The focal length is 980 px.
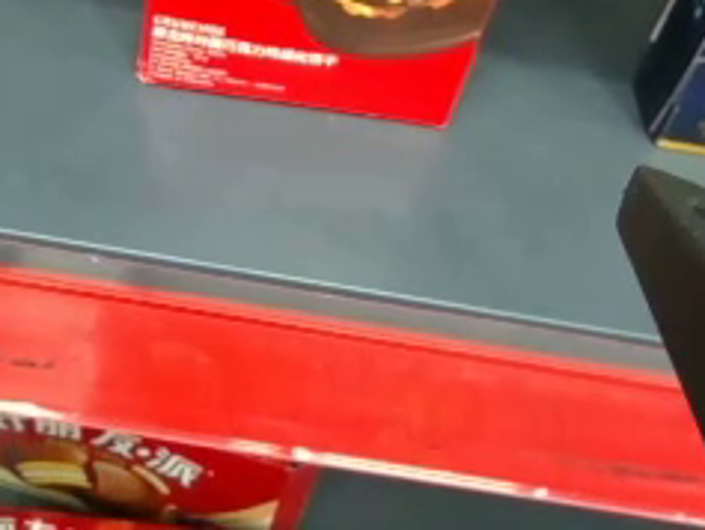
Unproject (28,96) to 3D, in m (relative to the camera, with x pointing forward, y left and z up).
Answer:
(0.283, 0.098, 0.051)

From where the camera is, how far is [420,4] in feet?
0.938

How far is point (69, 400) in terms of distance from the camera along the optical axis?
25.8 centimetres

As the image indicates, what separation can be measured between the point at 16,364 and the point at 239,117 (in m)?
0.104

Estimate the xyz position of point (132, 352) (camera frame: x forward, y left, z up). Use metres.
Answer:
(0.253, 0.058, -0.023)

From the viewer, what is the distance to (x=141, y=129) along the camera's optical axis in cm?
28.6

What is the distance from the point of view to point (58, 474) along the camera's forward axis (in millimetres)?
604

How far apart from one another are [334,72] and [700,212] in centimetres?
19.9

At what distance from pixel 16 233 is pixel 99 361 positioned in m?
0.041

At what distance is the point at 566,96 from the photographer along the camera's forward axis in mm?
348

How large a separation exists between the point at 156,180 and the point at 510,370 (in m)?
0.110

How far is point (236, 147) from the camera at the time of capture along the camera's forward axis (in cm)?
29.1

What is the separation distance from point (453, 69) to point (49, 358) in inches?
5.92

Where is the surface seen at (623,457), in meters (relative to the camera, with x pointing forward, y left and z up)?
(0.282, -0.072, -0.052)

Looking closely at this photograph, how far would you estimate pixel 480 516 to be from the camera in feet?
2.346

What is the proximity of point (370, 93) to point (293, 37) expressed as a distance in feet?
0.110

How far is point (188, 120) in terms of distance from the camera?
29.3 cm

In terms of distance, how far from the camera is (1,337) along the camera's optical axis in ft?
0.809
